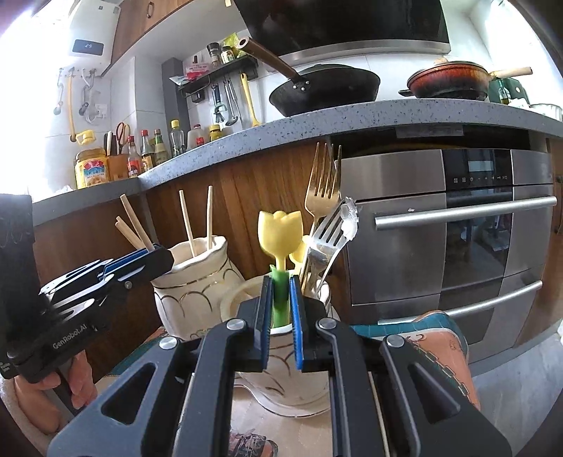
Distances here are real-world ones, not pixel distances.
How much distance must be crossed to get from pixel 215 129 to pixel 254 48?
660mm

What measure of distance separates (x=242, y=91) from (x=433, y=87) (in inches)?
30.94

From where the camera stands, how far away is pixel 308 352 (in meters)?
0.071

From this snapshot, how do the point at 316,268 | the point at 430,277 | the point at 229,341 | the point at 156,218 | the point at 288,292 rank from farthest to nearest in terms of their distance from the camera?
the point at 156,218 > the point at 430,277 > the point at 316,268 > the point at 288,292 > the point at 229,341

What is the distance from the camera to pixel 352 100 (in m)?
0.494

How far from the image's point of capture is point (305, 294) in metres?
0.151

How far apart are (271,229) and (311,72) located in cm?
49.2

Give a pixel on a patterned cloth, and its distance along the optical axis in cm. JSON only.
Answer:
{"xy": [440, 337], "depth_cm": 17.2}

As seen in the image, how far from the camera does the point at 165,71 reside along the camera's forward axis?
84.0cm

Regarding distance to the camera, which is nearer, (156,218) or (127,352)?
(127,352)

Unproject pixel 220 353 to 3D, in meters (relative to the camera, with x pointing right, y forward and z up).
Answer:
(-0.020, 0.064, -0.042)

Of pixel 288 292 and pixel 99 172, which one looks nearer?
pixel 288 292

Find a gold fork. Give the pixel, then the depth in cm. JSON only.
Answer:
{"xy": [322, 182], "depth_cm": 17.3}

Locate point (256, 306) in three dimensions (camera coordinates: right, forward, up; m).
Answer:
(-0.010, 0.097, -0.035)

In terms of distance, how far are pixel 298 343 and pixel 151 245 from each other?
0.128 meters

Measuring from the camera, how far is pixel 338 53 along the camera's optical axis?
2.207 feet

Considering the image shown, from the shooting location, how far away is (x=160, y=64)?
2.691 ft

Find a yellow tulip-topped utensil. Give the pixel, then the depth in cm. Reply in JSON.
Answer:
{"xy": [280, 232], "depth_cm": 13.3}

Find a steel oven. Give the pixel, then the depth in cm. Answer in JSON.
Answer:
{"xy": [440, 246], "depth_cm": 32.1}

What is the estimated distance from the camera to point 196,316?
150 millimetres

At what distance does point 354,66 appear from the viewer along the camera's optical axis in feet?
2.278
